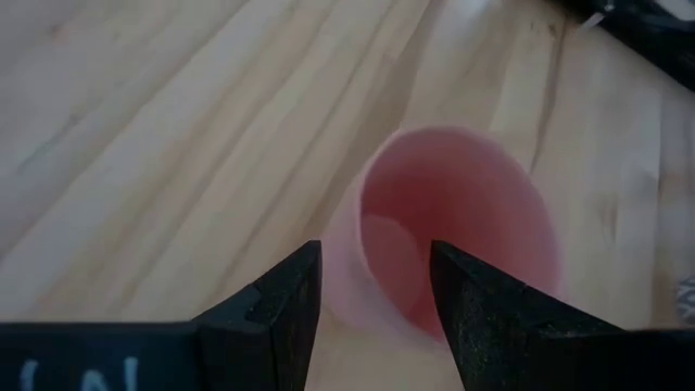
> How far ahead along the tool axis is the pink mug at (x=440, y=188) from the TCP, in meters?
0.080 meters.
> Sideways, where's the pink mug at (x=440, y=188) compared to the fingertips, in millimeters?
I'd say 37 millimeters to the right.
